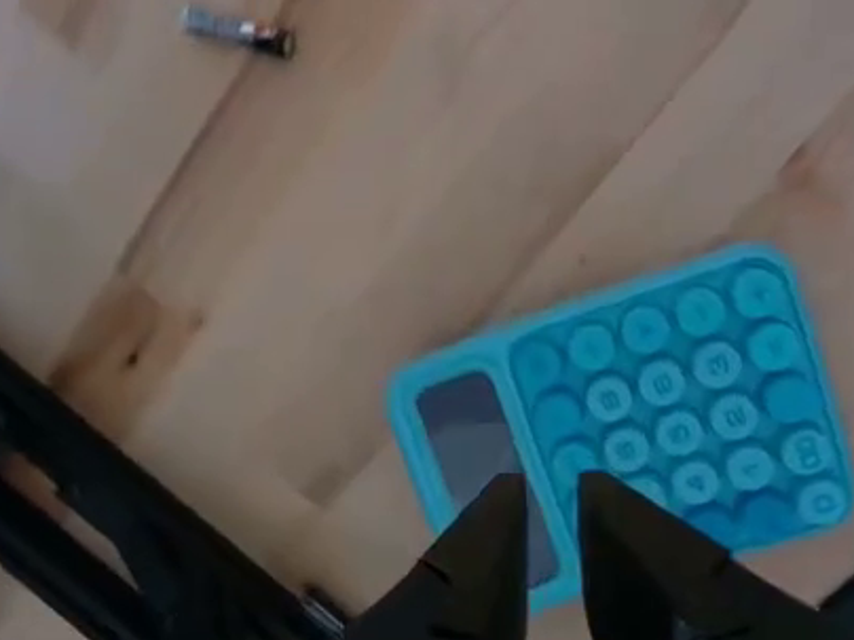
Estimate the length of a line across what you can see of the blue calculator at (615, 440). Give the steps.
Actual size ≈ 15.4 cm
Endpoints: (423, 505), (825, 371)
Apparent size = √((825 - 423)² + (505 - 371)²) = 424 px
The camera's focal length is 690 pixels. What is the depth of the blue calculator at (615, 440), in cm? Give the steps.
Depth = focal length · actual size / apparent size = 690 · 15.4 / 424 = 25.1 cm
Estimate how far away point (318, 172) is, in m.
0.27
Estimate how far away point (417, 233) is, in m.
0.27
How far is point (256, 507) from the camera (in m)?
0.31
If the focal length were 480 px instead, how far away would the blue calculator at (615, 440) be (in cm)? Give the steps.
Depth = focal length · actual size / apparent size = 480 · 15.4 / 424 = 17.4 cm
